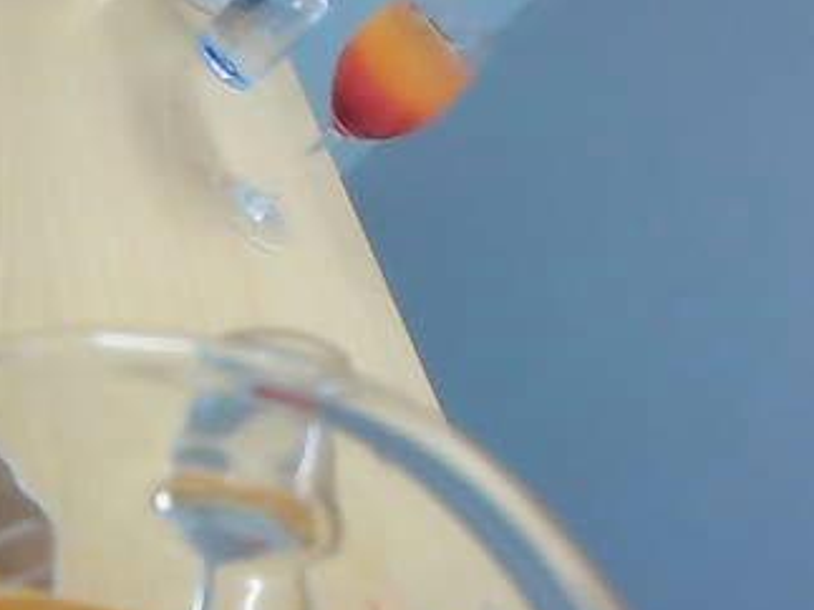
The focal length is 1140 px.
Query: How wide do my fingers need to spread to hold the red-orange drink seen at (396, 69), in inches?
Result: 3.6 inches.
